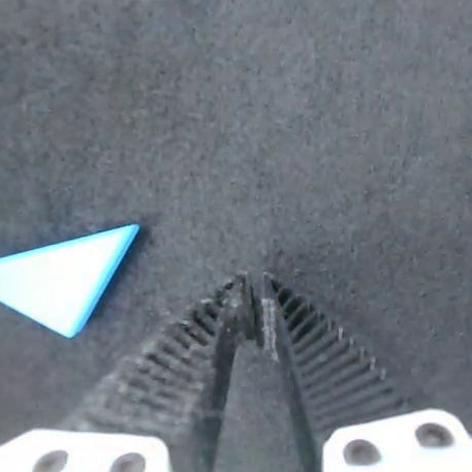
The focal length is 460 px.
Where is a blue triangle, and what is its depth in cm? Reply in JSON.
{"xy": [60, 278], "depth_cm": 12.3}
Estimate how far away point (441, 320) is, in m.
0.14
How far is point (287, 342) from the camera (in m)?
0.10
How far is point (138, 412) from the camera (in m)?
0.08
